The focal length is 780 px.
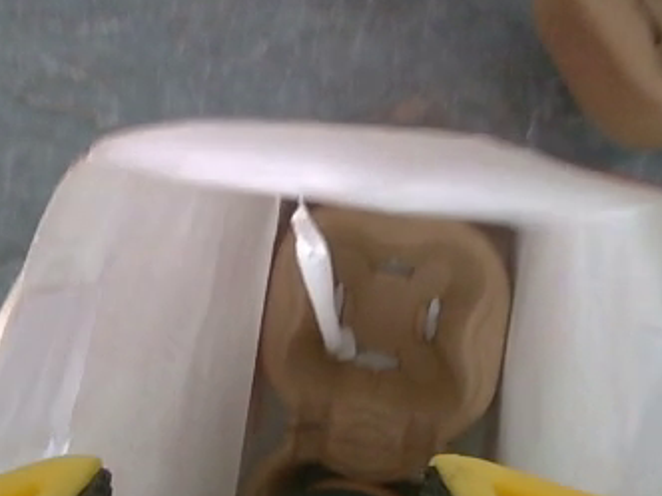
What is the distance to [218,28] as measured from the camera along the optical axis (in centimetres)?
40.3

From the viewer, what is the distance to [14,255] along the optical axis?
0.41 m

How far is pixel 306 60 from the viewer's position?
0.40 m

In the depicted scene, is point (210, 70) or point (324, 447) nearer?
point (324, 447)

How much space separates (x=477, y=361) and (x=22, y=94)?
0.28 meters

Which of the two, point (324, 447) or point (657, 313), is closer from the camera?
point (657, 313)

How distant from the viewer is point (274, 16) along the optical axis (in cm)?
40.1

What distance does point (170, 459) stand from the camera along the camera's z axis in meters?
0.28

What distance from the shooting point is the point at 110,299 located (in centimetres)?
19.3

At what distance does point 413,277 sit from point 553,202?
0.25 metres

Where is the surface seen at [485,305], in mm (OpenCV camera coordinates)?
(66, 25, 347)

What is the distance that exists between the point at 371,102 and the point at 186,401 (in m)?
0.19

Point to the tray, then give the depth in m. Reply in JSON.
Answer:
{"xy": [385, 325], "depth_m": 0.392}

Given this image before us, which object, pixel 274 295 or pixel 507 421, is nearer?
pixel 507 421

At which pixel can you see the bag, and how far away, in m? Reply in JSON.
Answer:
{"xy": [146, 363], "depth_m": 0.231}

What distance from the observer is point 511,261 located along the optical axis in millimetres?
362

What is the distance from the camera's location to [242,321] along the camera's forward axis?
1.097 feet

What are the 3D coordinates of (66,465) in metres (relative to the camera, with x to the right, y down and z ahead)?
(-0.029, 0.024, 0.085)

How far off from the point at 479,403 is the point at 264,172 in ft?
0.76
